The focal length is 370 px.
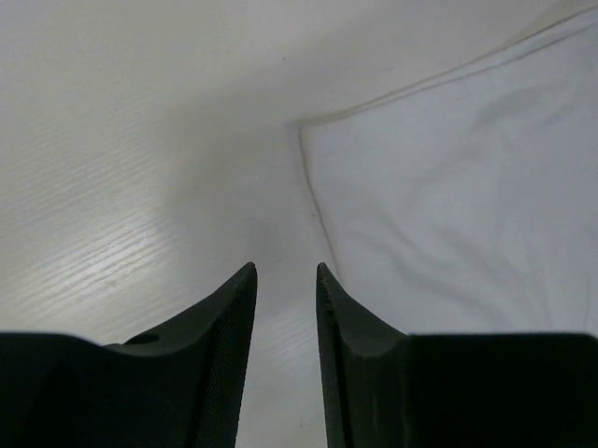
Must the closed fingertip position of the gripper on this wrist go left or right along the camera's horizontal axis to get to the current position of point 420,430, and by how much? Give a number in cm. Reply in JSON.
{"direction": "right", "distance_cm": 1.6}

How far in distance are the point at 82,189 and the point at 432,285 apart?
260 millimetres

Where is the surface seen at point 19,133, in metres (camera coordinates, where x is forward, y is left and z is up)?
(0.215, 0.165, 0.056)

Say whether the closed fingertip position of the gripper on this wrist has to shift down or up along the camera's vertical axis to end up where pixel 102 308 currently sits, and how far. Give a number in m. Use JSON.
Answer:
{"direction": "down", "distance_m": 0.035}

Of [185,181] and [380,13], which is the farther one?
[380,13]

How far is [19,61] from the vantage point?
211 millimetres

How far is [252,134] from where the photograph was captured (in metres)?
0.25

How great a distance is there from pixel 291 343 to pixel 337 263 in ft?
0.22

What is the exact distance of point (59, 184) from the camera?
22.2 cm

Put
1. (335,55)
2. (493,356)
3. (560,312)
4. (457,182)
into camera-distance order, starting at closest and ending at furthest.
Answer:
1. (493,356)
2. (335,55)
3. (457,182)
4. (560,312)

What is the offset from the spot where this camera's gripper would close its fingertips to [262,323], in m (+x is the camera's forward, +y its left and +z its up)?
(0.112, 0.020, -0.052)

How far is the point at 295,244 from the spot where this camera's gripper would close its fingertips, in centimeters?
11.3

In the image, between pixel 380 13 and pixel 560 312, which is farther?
pixel 560 312

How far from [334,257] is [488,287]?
14.2 centimetres

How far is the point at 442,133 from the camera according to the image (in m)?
0.28

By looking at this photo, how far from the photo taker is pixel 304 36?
251 mm

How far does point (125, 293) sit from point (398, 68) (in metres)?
0.25

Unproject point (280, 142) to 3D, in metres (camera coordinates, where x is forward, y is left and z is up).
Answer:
(0.253, 0.013, 0.059)

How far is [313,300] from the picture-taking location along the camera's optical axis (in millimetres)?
270

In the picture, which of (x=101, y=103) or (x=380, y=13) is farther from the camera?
(x=380, y=13)

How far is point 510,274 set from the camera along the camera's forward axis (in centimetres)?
31.4

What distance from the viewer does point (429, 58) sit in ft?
0.90

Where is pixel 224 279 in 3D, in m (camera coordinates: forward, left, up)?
(0.252, 0.051, -0.036)

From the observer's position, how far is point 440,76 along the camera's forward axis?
0.28m

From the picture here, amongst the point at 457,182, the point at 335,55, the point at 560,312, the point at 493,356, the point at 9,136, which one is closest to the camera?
the point at 493,356

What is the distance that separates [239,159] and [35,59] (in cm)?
13.1

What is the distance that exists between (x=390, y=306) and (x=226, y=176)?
0.16 metres
